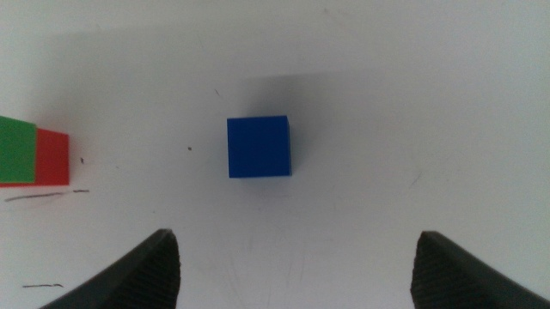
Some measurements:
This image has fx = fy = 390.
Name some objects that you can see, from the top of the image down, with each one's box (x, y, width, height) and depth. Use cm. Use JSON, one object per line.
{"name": "blue cube", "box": [227, 116, 64, 62], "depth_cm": 31.1}
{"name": "green block", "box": [0, 116, 37, 67], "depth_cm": 30.1}
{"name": "red block", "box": [0, 129, 70, 58], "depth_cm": 34.6}

